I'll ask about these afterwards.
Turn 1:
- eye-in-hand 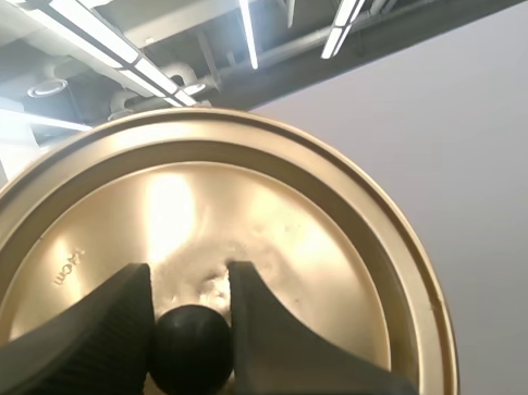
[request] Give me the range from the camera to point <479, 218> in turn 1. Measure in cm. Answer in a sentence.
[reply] From where the picture was taken, point <479, 218> in turn 1 is about 50 cm away.
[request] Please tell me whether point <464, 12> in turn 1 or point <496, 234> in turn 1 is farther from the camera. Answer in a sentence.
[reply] As for point <464, 12> in turn 1 and point <496, 234> in turn 1, the farther away is point <464, 12> in turn 1.
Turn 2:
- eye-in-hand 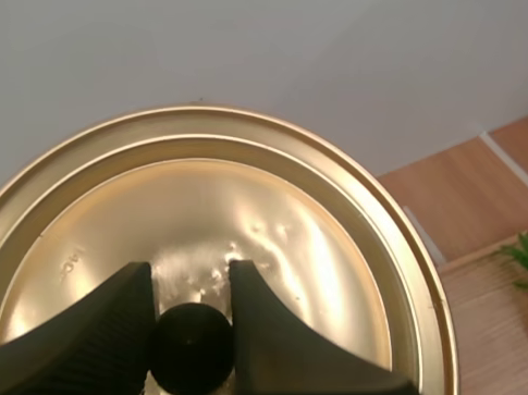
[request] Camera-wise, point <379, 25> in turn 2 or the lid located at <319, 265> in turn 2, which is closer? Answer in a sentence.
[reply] Between point <379, 25> in turn 2 and the lid located at <319, 265> in turn 2, the lens is nearest to the lid located at <319, 265> in turn 2.
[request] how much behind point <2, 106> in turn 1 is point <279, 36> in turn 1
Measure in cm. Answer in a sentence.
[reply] Seen from the camera, point <279, 36> in turn 1 lies further off than point <2, 106> in turn 1 by about 179 cm.
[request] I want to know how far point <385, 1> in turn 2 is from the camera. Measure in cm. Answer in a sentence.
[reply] Point <385, 1> in turn 2 has a depth from the camera of 35 cm.
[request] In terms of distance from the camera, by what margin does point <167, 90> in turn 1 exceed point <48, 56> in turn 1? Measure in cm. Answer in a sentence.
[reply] The additional distance from the camera to point <167, 90> in turn 1, beyond point <48, 56> in turn 1, is 69 cm.
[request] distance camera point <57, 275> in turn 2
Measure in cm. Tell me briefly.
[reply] The depth of point <57, 275> in turn 2 is 15 cm.
